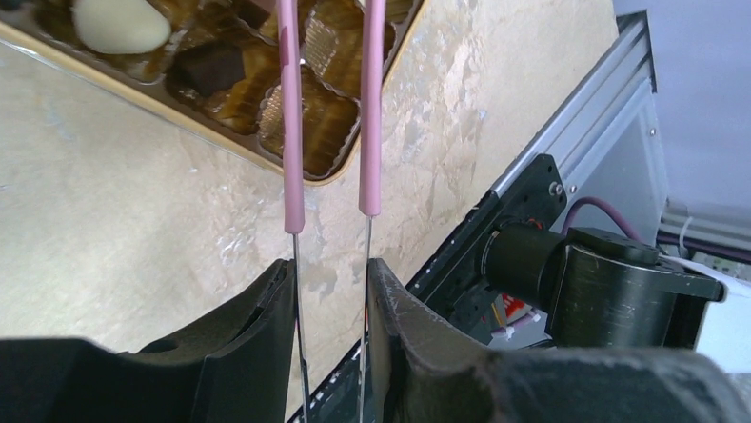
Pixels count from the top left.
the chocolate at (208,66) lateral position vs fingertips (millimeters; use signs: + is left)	56
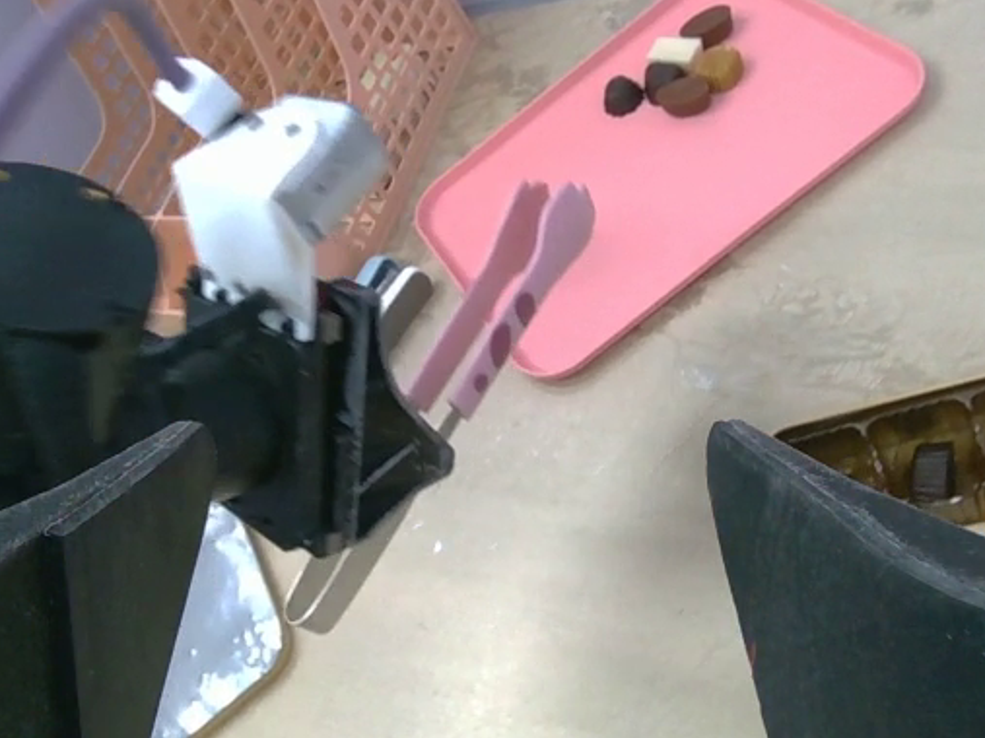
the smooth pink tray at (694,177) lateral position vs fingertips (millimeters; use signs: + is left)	-149
